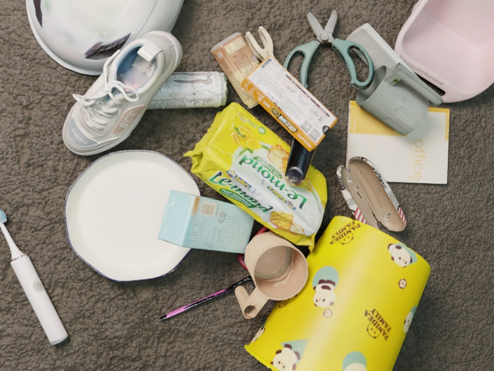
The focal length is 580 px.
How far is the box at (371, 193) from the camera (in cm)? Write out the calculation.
Edges: (350, 158), (395, 231)
True size: about 15.1 cm
Apparent size = sqrt((395 - 350)^2 + (231 - 158)^2) = 86 px
Depth = focal length * true size / apparent size = 580 * 15.1 / 86 = 101.8 cm
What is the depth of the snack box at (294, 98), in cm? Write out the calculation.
Edges: (254, 70), (324, 137)
True size: about 15.4 cm
Apparent size = sqrt((324 - 254)^2 + (137 - 70)^2) = 97 px
Depth = focal length * true size / apparent size = 580 * 15.4 / 97 = 92.1 cm
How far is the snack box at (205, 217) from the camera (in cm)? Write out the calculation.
Edges: (163, 214), (251, 235)
True size: about 13.8 cm
Apparent size = sqrt((251 - 163)^2 + (235 - 214)^2) = 90 px
Depth = focal length * true size / apparent size = 580 * 13.8 / 90 = 88.9 cm
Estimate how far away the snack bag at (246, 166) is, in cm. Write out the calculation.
Edges: (207, 131), (321, 224)
True size: about 23.5 cm
Apparent size = sqrt((321 - 207)^2 + (224 - 131)^2) = 147 px
Depth = focal length * true size / apparent size = 580 * 23.5 / 147 = 92.7 cm
